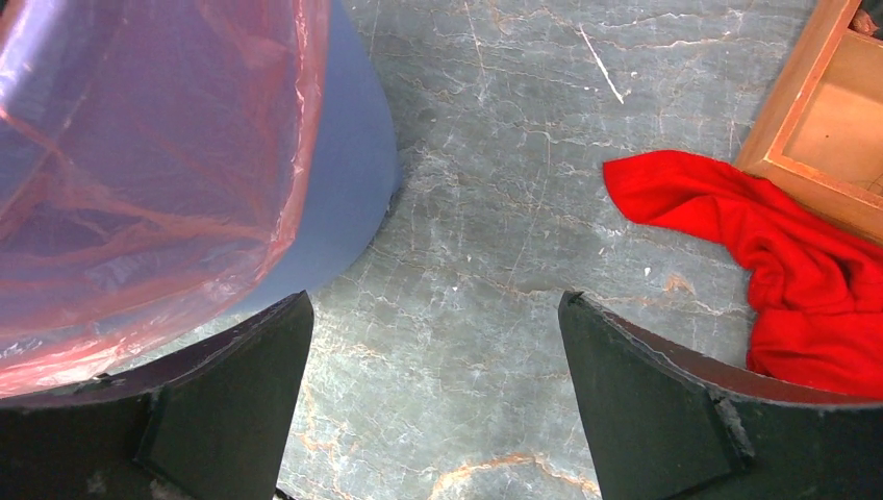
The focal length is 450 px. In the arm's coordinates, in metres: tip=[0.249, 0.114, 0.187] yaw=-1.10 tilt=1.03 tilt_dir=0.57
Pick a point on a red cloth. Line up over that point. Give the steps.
Red cloth: pixel (682, 192)
Where the gripper would land: (474, 307)
Offset right in the image: about 0.138 m
Offset up in the image: about 0.075 m
Image right, in the arm's axes = (cos(yaw), sin(yaw)) = (cos(-1.10), sin(-1.10)) = (0.454, -0.891)
Image up, in the arm's axes = (-sin(yaw), cos(yaw)) = (0.891, 0.454)
Move = offset right * image right + offset up * image up = 0.138 * (0.454, -0.891) + 0.075 * (0.891, 0.454) = (0.129, -0.089) m
New position = tip + move = (0.249, 0.114) + (0.129, -0.089) = (0.378, 0.025) m
Distance to move = sqrt(0.129^2 + (-0.089)^2) = 0.157 m
Lined up before the move (within 0.02 m)? 0.157 >= 0.02, so no
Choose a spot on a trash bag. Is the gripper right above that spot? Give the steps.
Trash bag: pixel (160, 91)
Where the gripper would land: (474, 307)
Offset right in the image: about -0.046 m
Offset up in the image: about 0.041 m
Image right, in the arm's axes = (cos(yaw), sin(yaw)) = (cos(-1.10), sin(-1.10)) = (0.454, -0.891)
Image up, in the arm's axes = (-sin(yaw), cos(yaw)) = (0.891, 0.454)
Move = offset right * image right + offset up * image up = -0.046 * (0.454, -0.891) + 0.041 * (0.891, 0.454) = (0.016, 0.060) m
New position = tip + move = (0.249, 0.114) + (0.016, 0.060) = (0.265, 0.174) m
Distance to move = sqrt(0.016^2 + 0.060^2) = 0.062 m
Lined up (within 0.02 m)? 0.062 >= 0.02, so no
